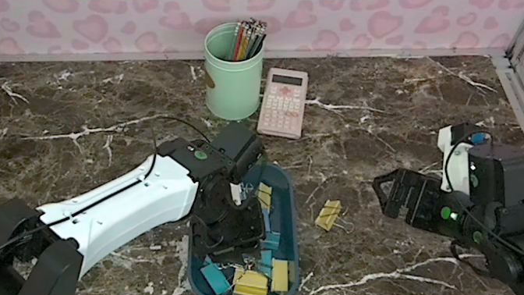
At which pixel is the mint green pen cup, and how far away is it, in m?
(235, 92), 1.110 m
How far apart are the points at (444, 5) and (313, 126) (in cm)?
37.3
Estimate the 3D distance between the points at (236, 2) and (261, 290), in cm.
57.0
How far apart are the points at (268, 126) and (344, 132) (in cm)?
14.4
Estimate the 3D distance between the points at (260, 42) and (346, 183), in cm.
29.4
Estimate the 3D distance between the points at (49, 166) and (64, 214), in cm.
56.8
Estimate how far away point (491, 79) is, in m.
1.19
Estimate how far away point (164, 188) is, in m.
0.60
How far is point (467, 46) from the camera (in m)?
1.27
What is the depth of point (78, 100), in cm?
116.4
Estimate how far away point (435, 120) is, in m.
1.12
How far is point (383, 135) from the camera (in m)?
1.10
